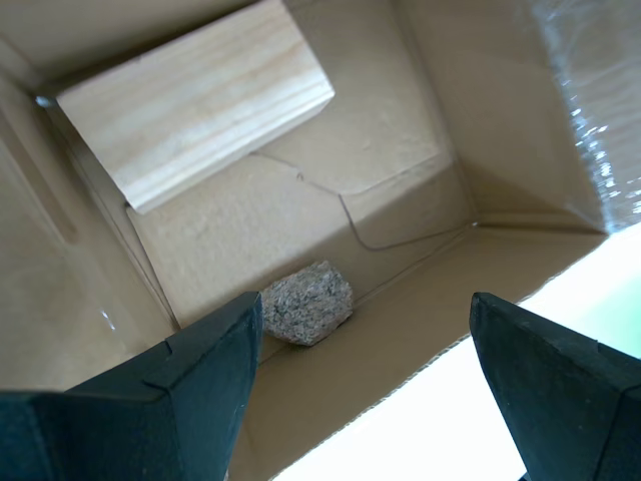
<question>From the camera, how far is point (267, 160)? In millimeters, please. Digits only.</question>
<answer>248</answer>
<question>Is point (321, 90) nearer than 160 mm to the camera or not? Write 1 for yes and 0 for no.</question>
<answer>0</answer>
<question>Is the camera closer to point (550, 361) than to point (444, 153)? Write 1 for yes and 0 for no.</question>
<answer>1</answer>
<question>Point (441, 237) vs point (606, 372): is the first one nearer the camera? Write 1 for yes and 0 for no.</question>
<answer>0</answer>
<question>Calculate the distance from point (441, 237) to point (444, 153). In millimeters, please. Digits only.</question>
<answer>62</answer>
<question>Distance of point (74, 318) from the lens? In millimeters, please. Digits only.</question>
<answer>125</answer>
